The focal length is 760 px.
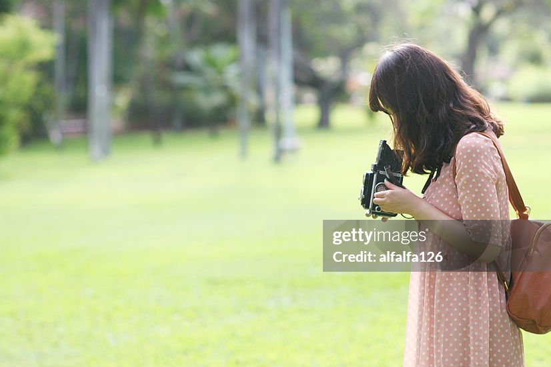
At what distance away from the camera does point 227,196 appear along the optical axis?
1175 cm

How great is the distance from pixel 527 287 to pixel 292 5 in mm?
28703

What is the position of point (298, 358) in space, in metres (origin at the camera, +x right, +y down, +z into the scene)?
(0.14, 1.04, 4.54)

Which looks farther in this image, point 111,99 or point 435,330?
point 111,99

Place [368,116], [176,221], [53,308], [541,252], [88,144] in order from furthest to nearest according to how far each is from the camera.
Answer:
1. [368,116]
2. [88,144]
3. [176,221]
4. [53,308]
5. [541,252]

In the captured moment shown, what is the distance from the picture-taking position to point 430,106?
2233 millimetres

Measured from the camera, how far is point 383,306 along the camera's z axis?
5613 millimetres

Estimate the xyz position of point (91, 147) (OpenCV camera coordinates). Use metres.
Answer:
(-4.85, -0.95, 19.77)

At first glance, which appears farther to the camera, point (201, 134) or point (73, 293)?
point (201, 134)

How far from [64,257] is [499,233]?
20.3ft

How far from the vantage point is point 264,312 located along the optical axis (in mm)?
5548

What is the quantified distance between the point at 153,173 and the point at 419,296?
13324 mm

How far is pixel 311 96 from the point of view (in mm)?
63260

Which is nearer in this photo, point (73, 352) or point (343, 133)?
point (73, 352)

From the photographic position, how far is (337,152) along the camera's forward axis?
18.5 meters

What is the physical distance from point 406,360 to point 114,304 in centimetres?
377

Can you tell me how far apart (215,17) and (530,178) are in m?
21.4

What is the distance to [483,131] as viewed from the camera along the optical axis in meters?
2.19

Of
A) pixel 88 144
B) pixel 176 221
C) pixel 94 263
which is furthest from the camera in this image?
pixel 88 144

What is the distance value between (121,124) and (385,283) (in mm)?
24772

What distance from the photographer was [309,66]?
1196 inches

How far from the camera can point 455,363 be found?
227 centimetres

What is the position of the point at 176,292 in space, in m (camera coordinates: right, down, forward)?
(-0.81, 0.89, 6.20)
